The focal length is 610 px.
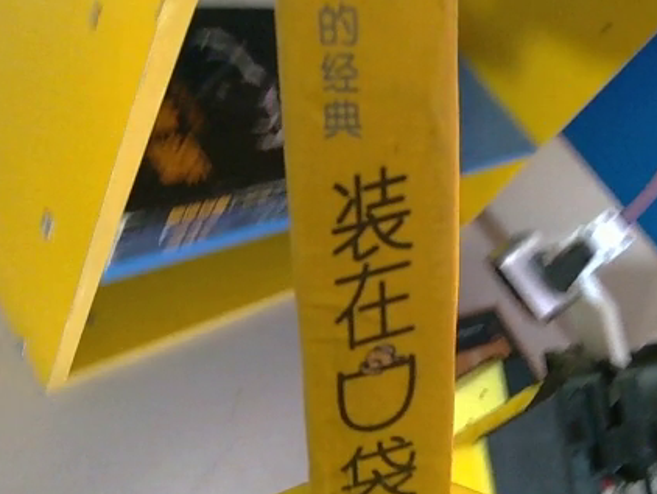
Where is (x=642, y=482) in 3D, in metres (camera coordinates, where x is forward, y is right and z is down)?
(0.252, 0.137, 0.103)

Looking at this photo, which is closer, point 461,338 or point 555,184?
point 461,338

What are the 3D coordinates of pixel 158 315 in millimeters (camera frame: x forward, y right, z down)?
(476, -130, 53)

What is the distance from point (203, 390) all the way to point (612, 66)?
48.1 centimetres

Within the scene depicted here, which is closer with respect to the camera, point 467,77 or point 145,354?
point 145,354

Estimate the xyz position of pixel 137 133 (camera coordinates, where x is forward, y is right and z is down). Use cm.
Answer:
(25.6, -7.7, -4.6)

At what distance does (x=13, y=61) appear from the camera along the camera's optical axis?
12.31 inches

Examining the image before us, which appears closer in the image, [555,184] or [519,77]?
[519,77]

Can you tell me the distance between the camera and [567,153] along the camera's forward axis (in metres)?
0.74

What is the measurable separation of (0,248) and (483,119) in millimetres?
452

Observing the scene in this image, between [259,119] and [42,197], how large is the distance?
0.13 metres

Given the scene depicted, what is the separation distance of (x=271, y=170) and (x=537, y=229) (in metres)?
0.52

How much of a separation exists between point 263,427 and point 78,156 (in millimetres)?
263

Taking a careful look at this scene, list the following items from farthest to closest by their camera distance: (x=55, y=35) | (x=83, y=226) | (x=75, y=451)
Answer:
(x=75, y=451)
(x=83, y=226)
(x=55, y=35)

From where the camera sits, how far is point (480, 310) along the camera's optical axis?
646 mm

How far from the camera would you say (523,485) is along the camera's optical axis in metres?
0.24

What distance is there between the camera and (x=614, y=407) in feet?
0.83

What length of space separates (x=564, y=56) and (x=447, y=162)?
2.106ft

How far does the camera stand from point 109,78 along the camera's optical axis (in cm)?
25.0

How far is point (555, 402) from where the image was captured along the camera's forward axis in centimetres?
24.6

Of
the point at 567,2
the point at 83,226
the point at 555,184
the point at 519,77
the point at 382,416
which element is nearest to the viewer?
the point at 382,416

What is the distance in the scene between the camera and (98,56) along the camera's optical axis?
251 mm

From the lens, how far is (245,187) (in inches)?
13.81
